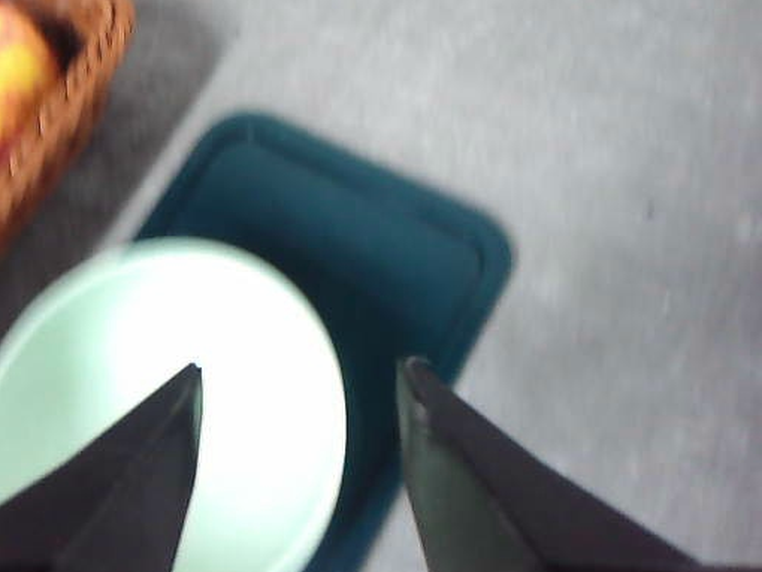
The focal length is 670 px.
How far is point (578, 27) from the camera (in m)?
0.339
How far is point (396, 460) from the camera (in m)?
0.278
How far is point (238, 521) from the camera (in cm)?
26.3
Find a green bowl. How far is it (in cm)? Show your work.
Location: (129, 317)
Edges: (2, 345), (343, 461)
Size in pixels = √((343 − 2)² + (461 − 345)²) = 360 px
Physical size ≈ 13.1 cm
Distance from the camera = focal length × physical size / size in pixels = 670 × 13.1 / 360 = 24.4 cm
